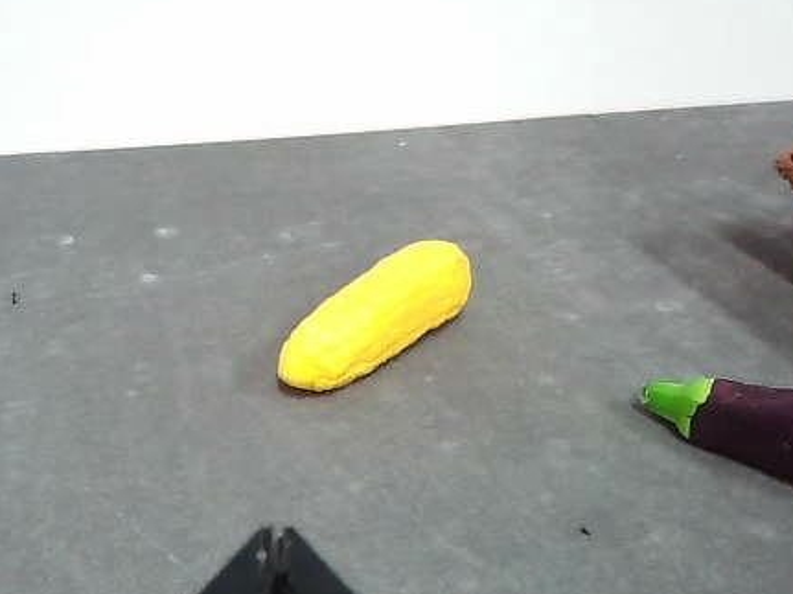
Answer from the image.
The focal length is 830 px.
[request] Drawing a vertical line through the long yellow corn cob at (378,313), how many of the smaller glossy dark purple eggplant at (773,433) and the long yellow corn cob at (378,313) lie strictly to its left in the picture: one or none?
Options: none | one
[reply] none
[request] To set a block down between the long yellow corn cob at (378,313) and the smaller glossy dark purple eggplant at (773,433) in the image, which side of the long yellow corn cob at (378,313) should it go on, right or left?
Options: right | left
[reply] right
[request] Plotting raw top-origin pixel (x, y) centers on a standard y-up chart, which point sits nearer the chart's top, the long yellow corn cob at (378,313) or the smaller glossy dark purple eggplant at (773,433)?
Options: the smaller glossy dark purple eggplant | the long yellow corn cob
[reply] the smaller glossy dark purple eggplant
